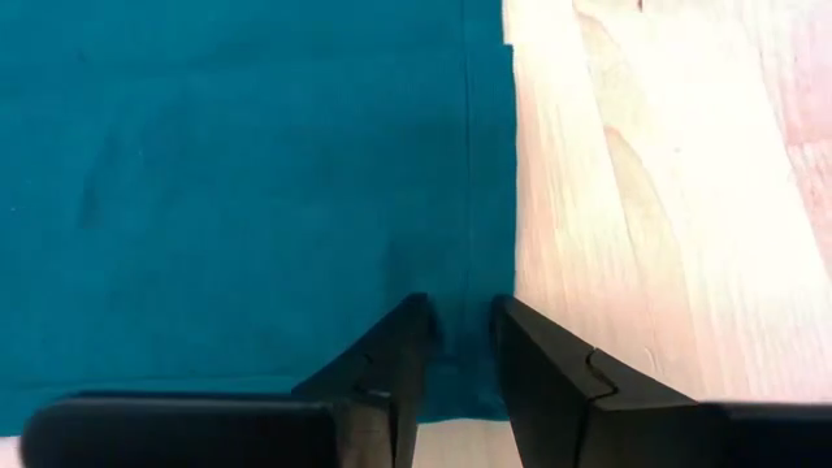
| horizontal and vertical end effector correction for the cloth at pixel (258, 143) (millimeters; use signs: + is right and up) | -54, 41 |
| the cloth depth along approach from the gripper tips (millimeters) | 20 |
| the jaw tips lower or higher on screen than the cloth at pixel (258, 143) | lower |
